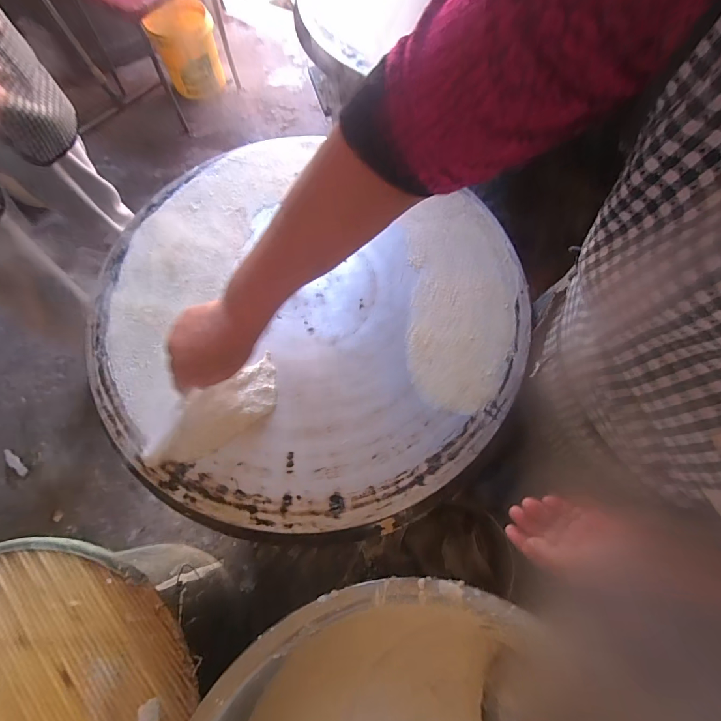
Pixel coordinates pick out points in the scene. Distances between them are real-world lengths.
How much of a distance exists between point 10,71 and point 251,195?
17.59 inches

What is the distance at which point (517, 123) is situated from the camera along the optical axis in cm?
20.4

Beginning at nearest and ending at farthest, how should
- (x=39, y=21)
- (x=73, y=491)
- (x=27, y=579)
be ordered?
1. (x=27, y=579)
2. (x=73, y=491)
3. (x=39, y=21)

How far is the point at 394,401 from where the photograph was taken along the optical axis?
484 mm

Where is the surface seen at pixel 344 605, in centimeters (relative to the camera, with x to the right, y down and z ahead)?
(-1.9, 29.3, 44.8)

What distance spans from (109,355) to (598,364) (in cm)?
57.4

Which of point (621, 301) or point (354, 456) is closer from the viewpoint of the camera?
point (621, 301)

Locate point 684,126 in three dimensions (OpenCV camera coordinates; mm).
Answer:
(138, -100, 159)

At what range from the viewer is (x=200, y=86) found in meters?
1.828

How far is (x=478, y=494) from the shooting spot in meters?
0.967

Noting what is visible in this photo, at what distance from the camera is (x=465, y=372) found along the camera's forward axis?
50.3cm

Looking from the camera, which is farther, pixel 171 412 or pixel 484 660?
pixel 484 660

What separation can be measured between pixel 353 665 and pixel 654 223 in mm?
621

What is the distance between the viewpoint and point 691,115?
0.507 feet

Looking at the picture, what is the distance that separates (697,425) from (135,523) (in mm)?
1306

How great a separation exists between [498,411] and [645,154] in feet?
1.161

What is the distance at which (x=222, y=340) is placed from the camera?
346 millimetres

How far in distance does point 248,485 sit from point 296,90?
2.143 m

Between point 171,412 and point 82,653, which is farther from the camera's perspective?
point 82,653

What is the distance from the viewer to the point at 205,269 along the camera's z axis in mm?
555

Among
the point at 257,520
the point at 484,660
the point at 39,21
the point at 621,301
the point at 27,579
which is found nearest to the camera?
the point at 621,301

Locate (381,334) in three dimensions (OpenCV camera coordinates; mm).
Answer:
(28, -36, 515)

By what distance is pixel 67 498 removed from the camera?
1138mm
